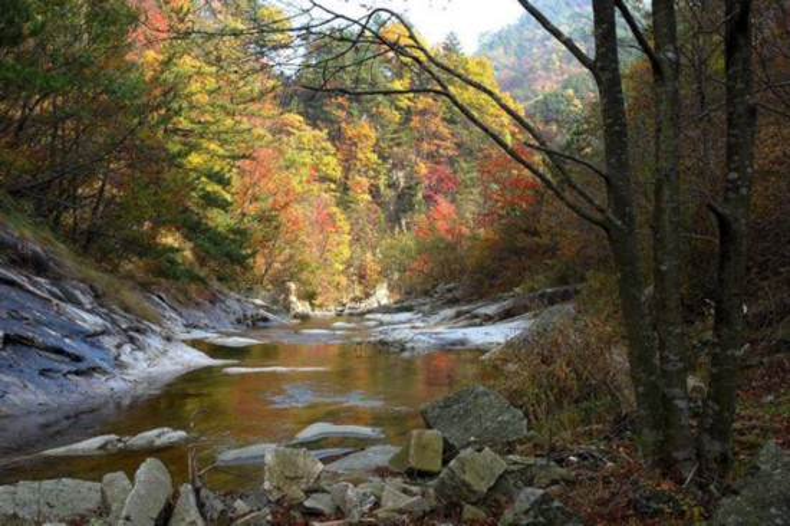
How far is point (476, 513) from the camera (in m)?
3.57
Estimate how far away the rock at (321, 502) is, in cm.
406.2
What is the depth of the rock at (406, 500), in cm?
379.9
